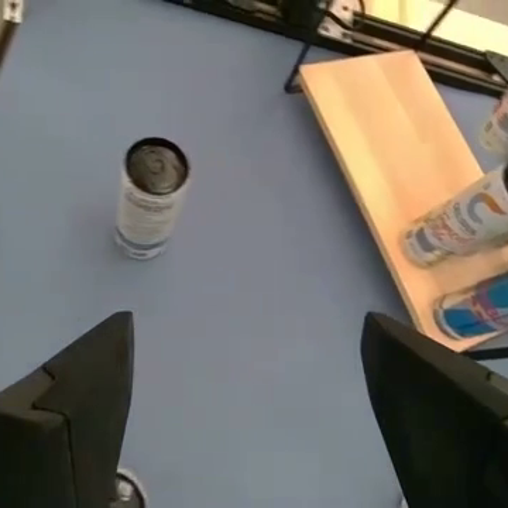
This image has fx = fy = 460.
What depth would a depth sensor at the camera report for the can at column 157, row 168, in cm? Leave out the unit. 37.2
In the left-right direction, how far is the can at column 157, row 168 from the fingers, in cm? 5.6 left
